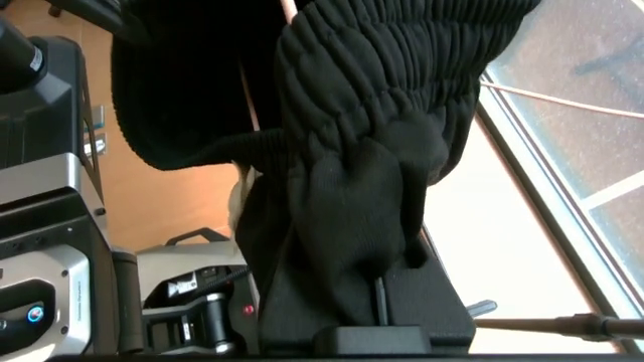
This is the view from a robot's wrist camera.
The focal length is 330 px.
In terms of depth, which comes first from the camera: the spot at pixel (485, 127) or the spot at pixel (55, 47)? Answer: The spot at pixel (55, 47), it seems.
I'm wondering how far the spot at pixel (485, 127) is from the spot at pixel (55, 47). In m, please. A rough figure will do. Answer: About 1.4 m apart.
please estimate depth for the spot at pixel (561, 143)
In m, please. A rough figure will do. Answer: Roughly 1.2 m from the viewpoint.
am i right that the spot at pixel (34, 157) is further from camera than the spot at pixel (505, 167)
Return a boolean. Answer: false
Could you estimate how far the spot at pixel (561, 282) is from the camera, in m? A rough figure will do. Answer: Close to 1.1 m.
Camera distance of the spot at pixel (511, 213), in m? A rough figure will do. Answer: Approximately 1.2 m.
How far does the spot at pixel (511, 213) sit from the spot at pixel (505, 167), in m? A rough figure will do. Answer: About 0.2 m.
